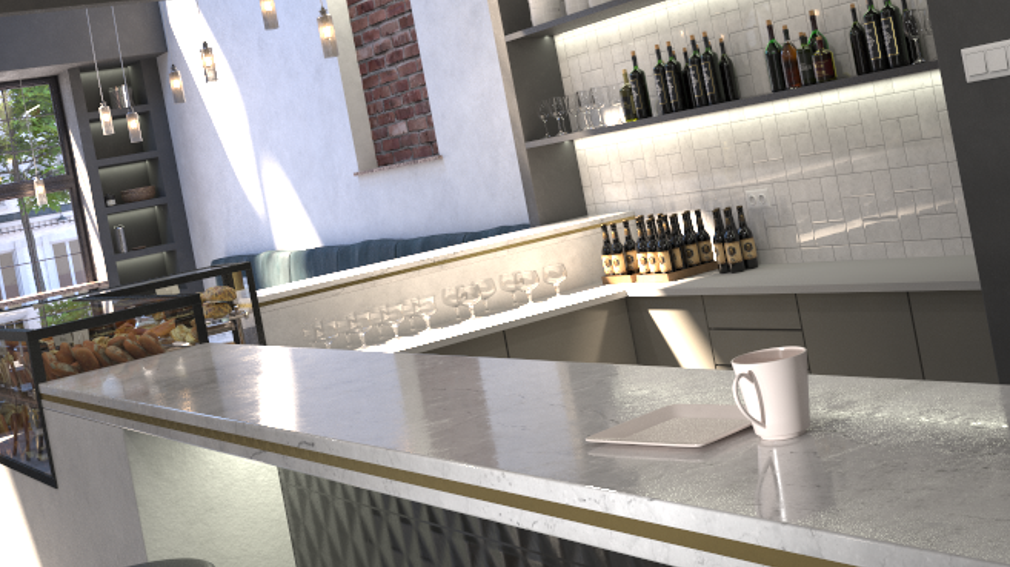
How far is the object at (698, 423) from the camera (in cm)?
168.8
